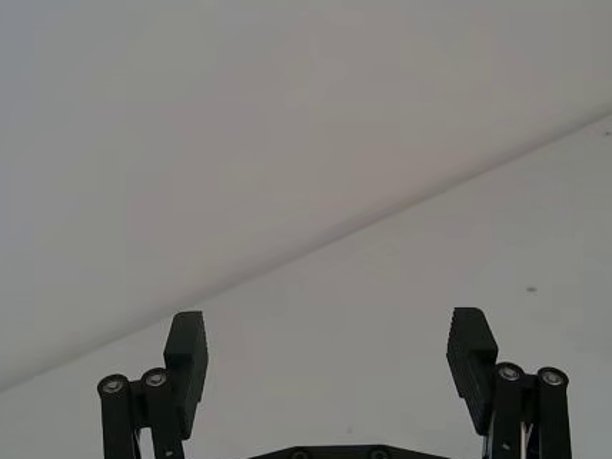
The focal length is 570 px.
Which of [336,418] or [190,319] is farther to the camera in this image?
[336,418]

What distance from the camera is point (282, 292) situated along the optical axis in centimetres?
45.5

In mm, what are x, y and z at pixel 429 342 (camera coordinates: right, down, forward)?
(81, 74, 365)

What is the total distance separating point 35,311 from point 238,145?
19.4 centimetres

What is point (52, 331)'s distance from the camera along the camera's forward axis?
0.42 metres

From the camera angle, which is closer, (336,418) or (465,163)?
(336,418)

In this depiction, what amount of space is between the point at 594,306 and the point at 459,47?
9.79 inches

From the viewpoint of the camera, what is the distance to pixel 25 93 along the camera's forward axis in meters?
0.35

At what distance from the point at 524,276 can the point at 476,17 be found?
0.745ft

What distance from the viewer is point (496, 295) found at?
0.39 m

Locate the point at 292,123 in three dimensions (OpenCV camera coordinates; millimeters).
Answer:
(-10, -82, 445)

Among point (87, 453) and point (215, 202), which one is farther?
point (215, 202)

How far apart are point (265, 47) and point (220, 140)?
0.07 metres

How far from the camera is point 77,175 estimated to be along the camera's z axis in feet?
1.28

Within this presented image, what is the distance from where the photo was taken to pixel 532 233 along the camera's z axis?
43.9 cm

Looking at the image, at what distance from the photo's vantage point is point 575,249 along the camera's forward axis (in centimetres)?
40.7

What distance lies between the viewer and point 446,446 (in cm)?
28.9

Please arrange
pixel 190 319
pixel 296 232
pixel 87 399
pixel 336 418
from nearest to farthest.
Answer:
1. pixel 190 319
2. pixel 336 418
3. pixel 87 399
4. pixel 296 232

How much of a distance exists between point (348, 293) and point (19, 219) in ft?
0.79

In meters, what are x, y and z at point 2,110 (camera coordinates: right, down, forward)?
(-0.190, -0.074, 0.354)

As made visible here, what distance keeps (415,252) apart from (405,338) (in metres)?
0.10

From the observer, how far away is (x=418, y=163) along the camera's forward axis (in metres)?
0.52

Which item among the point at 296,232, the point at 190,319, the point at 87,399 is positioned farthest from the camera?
the point at 296,232
